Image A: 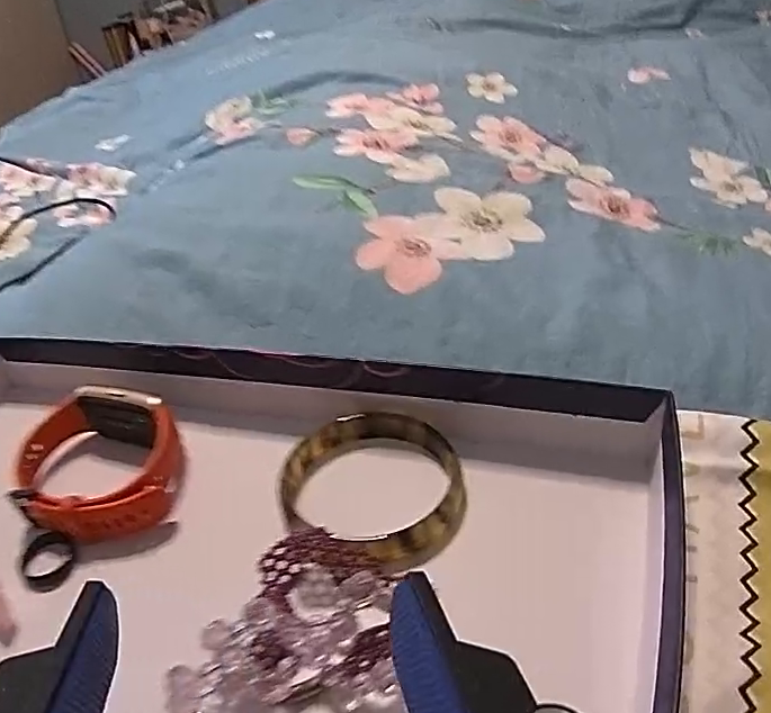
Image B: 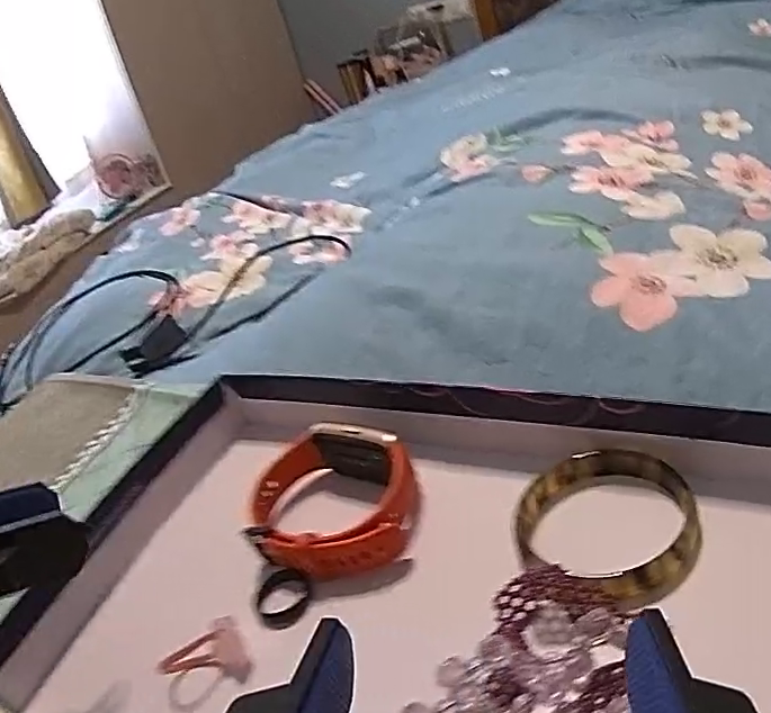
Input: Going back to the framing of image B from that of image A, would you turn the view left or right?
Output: left
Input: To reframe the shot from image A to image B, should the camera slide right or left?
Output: left
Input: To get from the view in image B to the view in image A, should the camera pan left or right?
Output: right
